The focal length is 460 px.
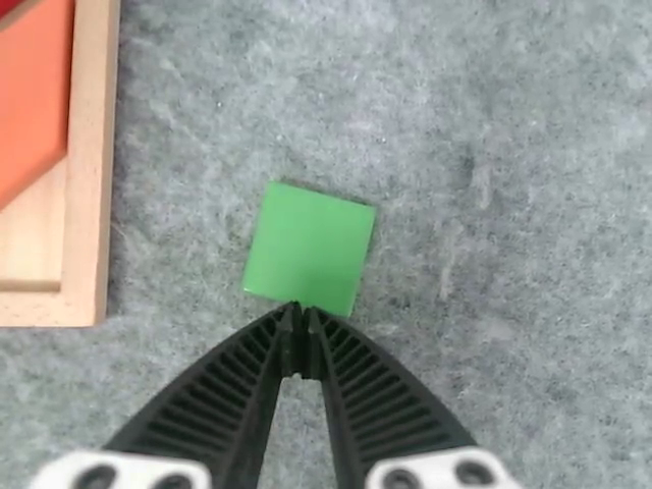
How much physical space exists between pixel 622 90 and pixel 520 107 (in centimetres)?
4.1

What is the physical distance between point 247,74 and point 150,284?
0.239 ft

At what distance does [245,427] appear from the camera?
87mm

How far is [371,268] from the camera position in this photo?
0.152 m

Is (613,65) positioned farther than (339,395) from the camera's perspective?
Yes

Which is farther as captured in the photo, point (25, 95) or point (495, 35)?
point (495, 35)

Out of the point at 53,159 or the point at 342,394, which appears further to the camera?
the point at 53,159

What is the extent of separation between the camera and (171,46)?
14.6 centimetres

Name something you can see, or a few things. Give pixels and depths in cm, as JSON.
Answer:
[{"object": "green square", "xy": [312, 251], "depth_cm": 14.6}]

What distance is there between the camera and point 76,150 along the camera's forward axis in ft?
0.433

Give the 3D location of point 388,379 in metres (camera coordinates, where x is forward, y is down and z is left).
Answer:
(0.100, 0.030, -0.014)

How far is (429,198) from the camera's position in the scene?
0.156 meters

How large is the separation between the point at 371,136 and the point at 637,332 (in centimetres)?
11.8

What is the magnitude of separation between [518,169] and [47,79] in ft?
0.491

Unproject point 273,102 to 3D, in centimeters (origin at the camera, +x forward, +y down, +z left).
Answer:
(15.0, -4.4, 1.6)

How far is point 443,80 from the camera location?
0.159 metres

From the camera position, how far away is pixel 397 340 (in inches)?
5.99

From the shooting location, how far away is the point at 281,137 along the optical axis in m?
0.150
